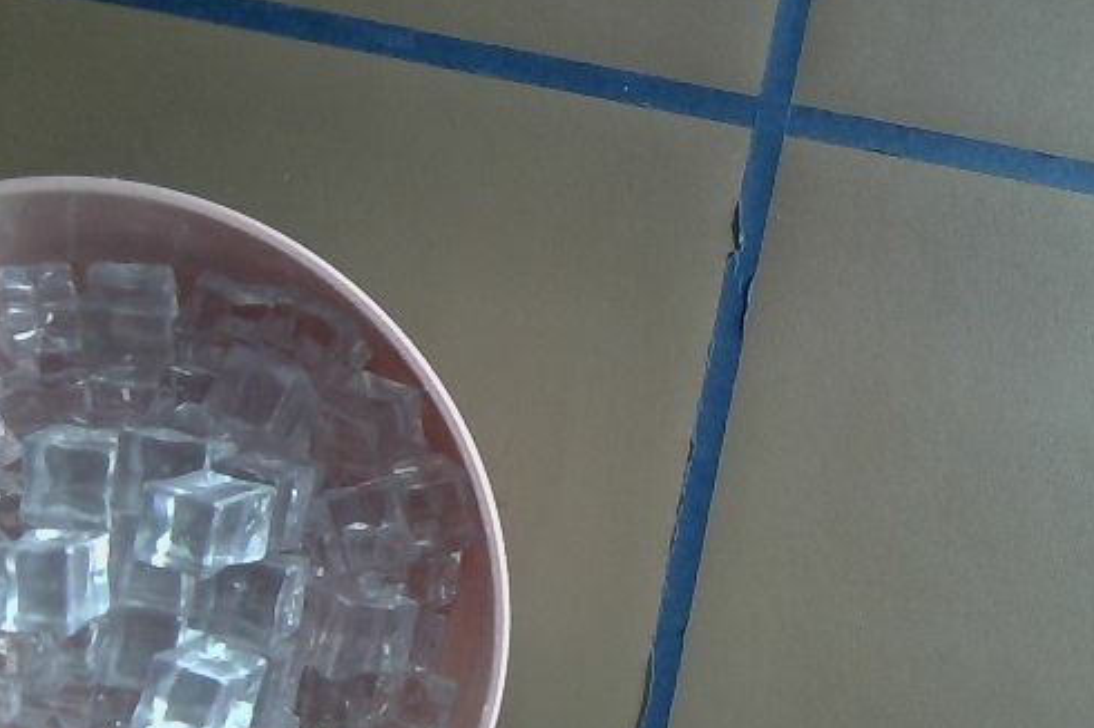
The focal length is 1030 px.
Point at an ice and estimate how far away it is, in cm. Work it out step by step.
Position in the image: (206, 521)
Endpoints: (144, 514), (265, 532)
Apparent size = √((265 − 144)² + (532 − 514)²) = 122 px
Real size ≈ 3.2 cm
Distance from the camera = focal length × real size ÷ apparent size = 1030 × 3.2 ÷ 122 = 27.0 cm
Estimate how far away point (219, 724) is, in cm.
28.4
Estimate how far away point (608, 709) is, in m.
0.343
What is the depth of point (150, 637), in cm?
28.3
